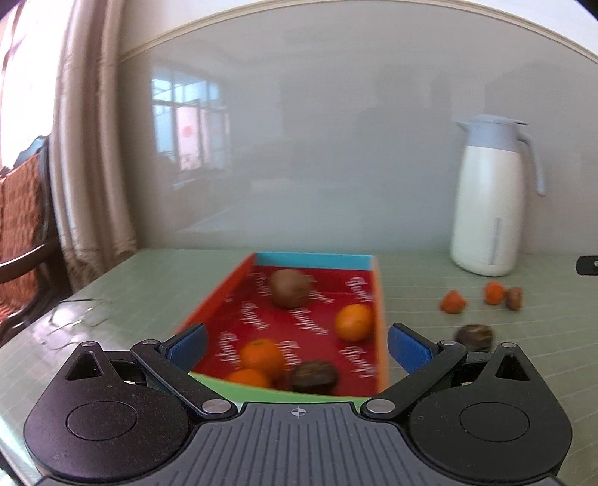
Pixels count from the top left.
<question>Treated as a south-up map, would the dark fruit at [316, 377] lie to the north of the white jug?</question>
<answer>yes</answer>
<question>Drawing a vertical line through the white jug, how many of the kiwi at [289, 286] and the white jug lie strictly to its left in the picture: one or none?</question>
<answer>one</answer>
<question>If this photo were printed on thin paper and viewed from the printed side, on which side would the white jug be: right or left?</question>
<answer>right</answer>
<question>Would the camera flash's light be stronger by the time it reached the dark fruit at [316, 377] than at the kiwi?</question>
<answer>yes</answer>
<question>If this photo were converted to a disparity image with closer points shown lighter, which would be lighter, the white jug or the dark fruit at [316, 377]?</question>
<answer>the dark fruit</answer>
